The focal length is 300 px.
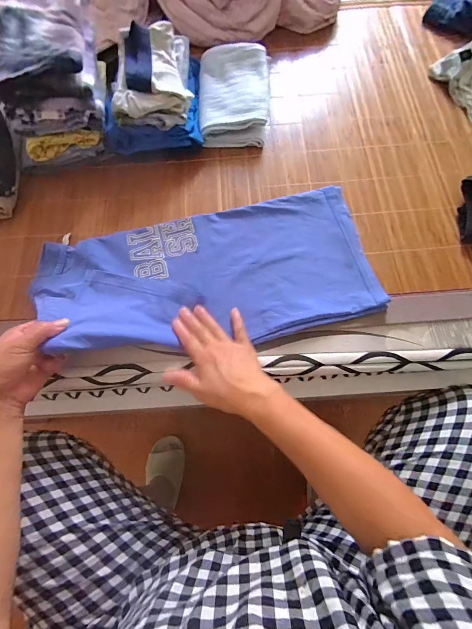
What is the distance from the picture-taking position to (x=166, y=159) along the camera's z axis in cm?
53.4

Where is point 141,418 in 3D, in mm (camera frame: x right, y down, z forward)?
(-261, 289, 821)

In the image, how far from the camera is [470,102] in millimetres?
552

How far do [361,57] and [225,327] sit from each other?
0.641 meters

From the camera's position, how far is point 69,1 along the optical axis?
0.418m

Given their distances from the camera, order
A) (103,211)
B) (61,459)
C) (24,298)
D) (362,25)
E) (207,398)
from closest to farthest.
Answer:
1. (207,398)
2. (61,459)
3. (24,298)
4. (103,211)
5. (362,25)

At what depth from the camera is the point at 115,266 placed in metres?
0.457

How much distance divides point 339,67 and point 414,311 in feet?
1.760

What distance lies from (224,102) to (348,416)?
0.757 m

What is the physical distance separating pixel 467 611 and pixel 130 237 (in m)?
0.536

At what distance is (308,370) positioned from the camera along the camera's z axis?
0.407 m

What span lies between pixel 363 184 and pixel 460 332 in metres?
0.282

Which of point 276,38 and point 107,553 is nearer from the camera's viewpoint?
point 107,553

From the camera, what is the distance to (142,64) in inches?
18.31

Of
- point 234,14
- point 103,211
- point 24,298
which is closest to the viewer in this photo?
point 24,298

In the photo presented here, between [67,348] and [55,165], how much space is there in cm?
34.1

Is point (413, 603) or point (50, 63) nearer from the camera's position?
point (413, 603)

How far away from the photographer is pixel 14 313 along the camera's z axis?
0.444 meters

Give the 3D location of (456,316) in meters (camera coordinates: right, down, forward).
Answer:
(0.313, 0.003, 0.422)

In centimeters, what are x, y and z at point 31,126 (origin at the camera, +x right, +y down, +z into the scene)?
(-30.5, -28.0, 44.3)

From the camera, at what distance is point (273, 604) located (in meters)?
0.241

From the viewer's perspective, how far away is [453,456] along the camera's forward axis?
1.249 ft

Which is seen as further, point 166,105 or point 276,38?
point 276,38
